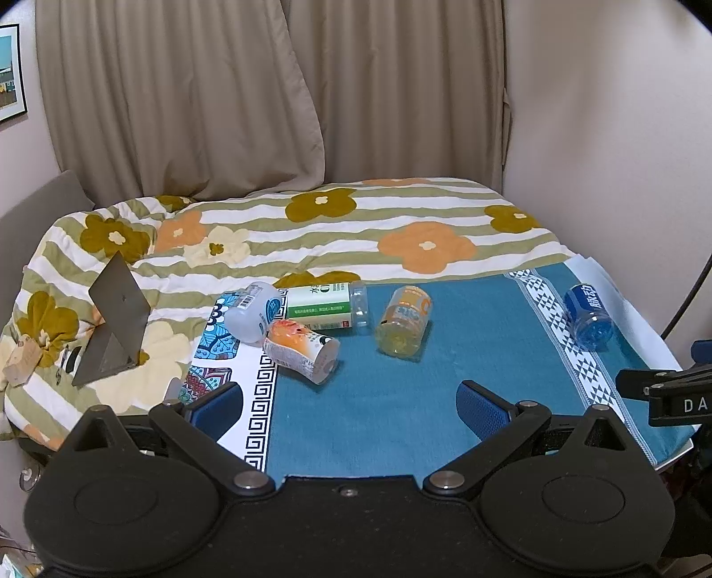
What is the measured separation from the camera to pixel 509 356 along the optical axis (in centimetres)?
41.4

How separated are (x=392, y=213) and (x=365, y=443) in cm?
92.9

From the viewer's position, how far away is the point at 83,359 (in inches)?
26.57

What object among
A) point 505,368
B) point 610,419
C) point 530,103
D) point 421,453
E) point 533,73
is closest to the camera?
point 610,419

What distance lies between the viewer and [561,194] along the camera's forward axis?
1052mm

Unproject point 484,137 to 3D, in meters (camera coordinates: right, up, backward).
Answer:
(0.669, 0.855, -1.393)

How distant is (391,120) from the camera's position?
4.397 ft

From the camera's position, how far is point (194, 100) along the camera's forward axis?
1161 millimetres

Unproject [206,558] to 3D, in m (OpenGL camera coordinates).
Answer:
(-0.023, -0.040, -0.038)

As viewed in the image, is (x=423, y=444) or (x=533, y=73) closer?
(x=423, y=444)

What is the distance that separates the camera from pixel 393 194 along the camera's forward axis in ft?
4.049

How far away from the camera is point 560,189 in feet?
3.426

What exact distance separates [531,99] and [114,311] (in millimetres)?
1639

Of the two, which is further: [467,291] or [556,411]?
[467,291]

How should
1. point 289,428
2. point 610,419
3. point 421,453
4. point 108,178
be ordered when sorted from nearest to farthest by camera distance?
point 610,419 → point 421,453 → point 289,428 → point 108,178

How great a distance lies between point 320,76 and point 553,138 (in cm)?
99.3

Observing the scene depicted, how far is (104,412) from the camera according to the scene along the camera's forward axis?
0.077 meters

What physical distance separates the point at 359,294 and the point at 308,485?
0.387m

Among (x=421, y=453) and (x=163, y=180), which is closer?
(x=421, y=453)

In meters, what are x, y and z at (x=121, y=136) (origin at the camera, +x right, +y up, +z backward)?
(-1.102, 0.834, -1.154)

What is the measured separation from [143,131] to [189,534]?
1.714 meters

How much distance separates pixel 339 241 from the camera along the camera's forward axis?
1.021 m

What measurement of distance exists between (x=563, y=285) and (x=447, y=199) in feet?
2.620
